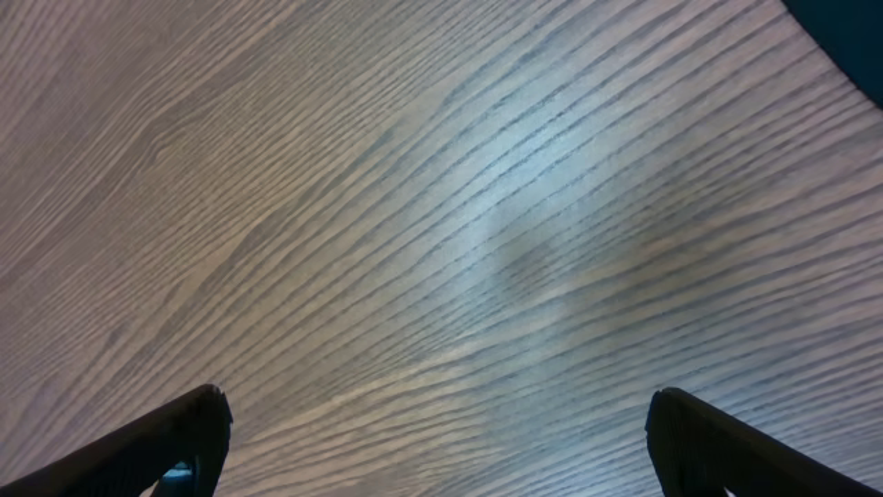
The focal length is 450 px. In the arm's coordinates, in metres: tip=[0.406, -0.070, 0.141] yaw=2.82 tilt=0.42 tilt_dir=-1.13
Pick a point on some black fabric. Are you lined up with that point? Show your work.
Black fabric: at (857, 40)
Spot straight below the gripper: (521, 277)
Gap right in the image: about 0.131 m
Gap up in the image: about 0.107 m
Image right, in the arm's axes = (cos(yaw), sin(yaw)) = (cos(2.82), sin(2.82)) = (-0.949, 0.316)
Image up, in the arm's axes = (-sin(yaw), cos(yaw)) = (-0.316, -0.949)
Move = gap right * image right + gap up * image up = 0.131 * (-0.949, 0.316) + 0.107 * (-0.316, -0.949) = (-0.158, -0.060) m
Goal = tip + move = (0.406, -0.070) + (-0.158, -0.060) = (0.248, -0.130) m
Distance to move = sqrt((-0.158)^2 + (-0.060)^2) = 0.169 m
Lined up (within 0.02 m)? 0.169 >= 0.02, so no
